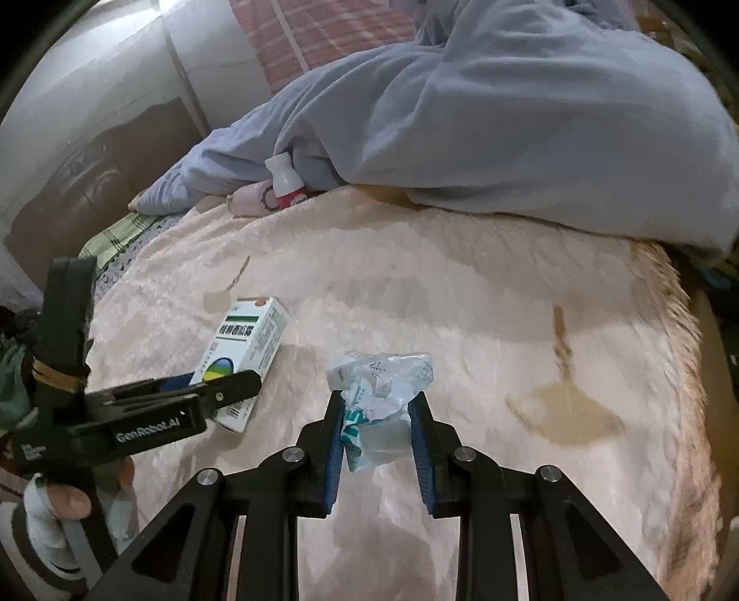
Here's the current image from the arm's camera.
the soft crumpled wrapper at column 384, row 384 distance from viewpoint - 11 centimetres
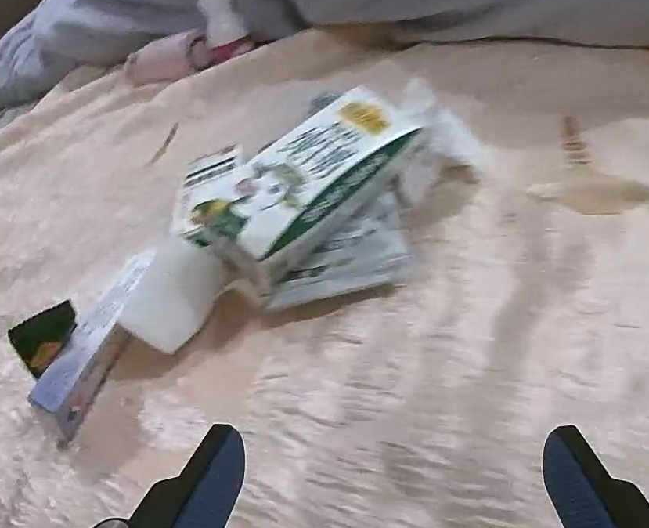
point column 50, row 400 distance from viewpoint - 20 centimetres
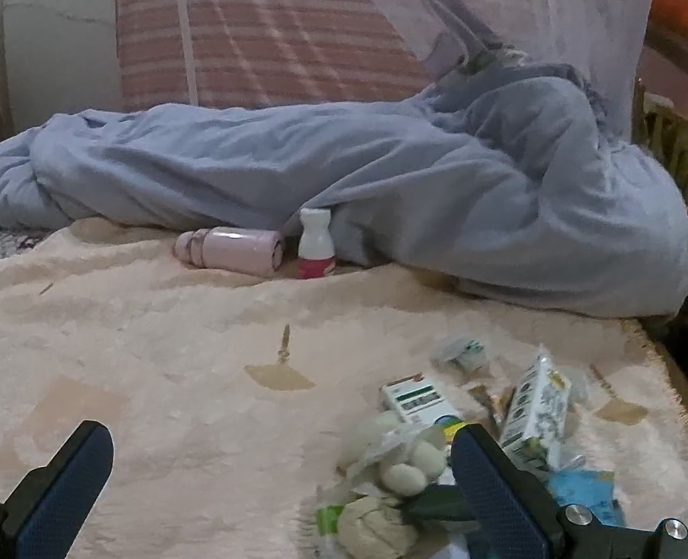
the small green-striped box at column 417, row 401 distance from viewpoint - 35 centimetres
